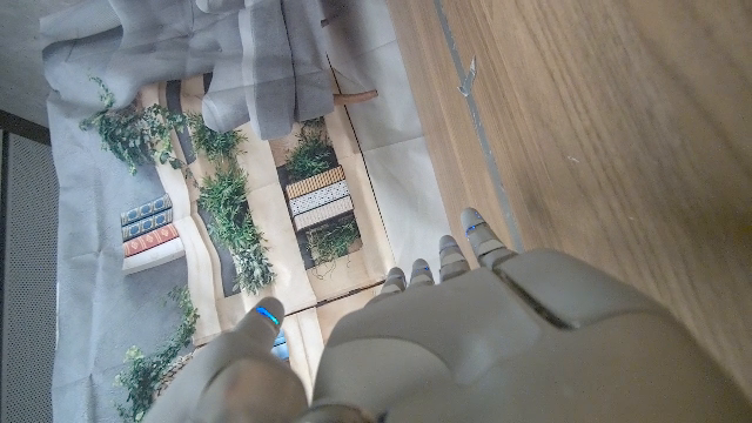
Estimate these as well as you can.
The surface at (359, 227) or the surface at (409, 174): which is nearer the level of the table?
The surface at (409, 174)
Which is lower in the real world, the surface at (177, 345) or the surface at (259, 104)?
The surface at (259, 104)
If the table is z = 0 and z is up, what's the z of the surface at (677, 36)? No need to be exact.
0 cm
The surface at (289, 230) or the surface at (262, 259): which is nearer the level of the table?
The surface at (289, 230)
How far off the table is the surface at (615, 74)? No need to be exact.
0 cm
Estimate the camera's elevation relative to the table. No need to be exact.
11 cm
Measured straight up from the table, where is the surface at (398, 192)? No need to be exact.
8 cm
